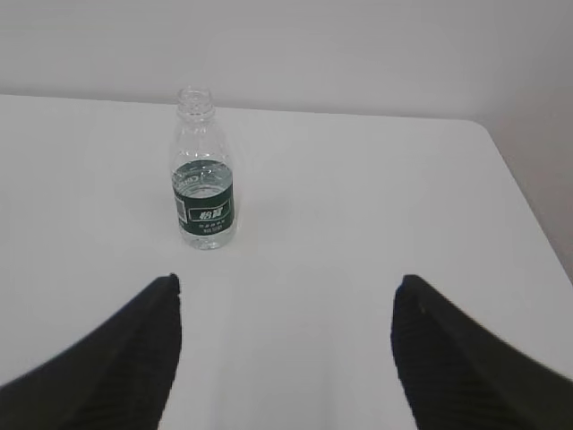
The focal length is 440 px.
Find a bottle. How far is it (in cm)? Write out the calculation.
Location: (200, 159)
Edges: (171, 170), (231, 165)
Apparent size = √((231 - 171)² + (170 - 165)²) = 60 px
True size ≈ 5.6 cm
Distance = focal length × true size / apparent size = 440 × 5.6 / 60 = 41.1 cm
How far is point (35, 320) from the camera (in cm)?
40.3
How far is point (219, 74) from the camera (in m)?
0.675
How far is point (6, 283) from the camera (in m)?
0.430
